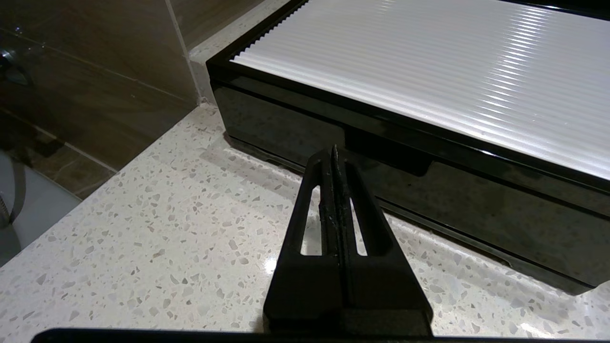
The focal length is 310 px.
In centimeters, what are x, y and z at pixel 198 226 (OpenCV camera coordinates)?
(-6.3, 3.0, 18.0)

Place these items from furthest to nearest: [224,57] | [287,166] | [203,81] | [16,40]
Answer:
[16,40], [203,81], [287,166], [224,57]

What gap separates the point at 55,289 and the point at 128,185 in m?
0.07

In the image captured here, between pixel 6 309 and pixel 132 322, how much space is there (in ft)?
0.22

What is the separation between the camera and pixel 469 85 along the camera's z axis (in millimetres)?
149

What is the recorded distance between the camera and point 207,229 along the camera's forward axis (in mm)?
179

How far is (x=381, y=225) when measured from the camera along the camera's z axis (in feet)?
0.30

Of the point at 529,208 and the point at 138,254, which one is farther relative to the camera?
the point at 138,254

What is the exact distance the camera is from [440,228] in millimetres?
165

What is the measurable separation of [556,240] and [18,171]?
2.337 feet

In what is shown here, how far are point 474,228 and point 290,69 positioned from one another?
0.404 feet

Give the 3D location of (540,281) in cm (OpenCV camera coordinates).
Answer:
(11.8, 5.3, 15.5)

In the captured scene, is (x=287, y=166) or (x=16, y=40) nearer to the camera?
(x=287, y=166)

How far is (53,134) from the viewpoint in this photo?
61.0cm

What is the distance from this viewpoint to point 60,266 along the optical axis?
167 mm

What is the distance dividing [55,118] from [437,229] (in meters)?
0.64

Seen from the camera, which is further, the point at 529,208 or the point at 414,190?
the point at 414,190

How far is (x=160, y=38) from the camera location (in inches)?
8.56

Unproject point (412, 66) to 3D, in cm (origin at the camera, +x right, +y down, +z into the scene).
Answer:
(5.5, -5.7, 16.0)

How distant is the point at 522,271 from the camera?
0.513ft

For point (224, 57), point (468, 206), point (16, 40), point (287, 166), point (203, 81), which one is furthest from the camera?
point (16, 40)

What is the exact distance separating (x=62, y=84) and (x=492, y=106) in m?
0.47

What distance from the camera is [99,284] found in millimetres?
160
